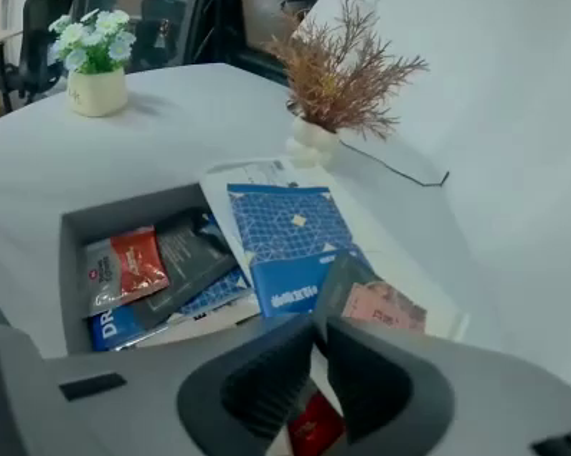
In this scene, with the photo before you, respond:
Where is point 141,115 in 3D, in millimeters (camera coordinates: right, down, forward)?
(-287, -210, 358)

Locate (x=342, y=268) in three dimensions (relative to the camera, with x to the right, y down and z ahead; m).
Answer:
(0.040, 0.030, 0.150)

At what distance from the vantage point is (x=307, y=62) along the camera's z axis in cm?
26.6

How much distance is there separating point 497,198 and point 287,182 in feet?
2.200

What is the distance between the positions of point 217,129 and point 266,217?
322mm

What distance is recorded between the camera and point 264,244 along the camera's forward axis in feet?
0.484

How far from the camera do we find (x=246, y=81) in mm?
713

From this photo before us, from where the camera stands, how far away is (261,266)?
0.445 feet

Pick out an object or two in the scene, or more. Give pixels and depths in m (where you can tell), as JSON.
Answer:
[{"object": "box", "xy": [75, 227]}, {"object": "blue packet", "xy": [286, 227], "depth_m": 0.163}, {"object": "thin small packet", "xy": [313, 428]}]

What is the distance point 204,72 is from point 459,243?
0.960m

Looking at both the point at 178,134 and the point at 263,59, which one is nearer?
the point at 178,134

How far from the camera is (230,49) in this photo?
142.9 cm

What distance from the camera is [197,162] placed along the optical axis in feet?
1.031

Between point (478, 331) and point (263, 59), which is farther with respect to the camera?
point (263, 59)

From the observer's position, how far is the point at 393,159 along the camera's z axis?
60.1 cm

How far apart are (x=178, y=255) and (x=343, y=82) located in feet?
0.977

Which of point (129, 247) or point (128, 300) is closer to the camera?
point (128, 300)

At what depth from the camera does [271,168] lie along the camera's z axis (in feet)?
0.671
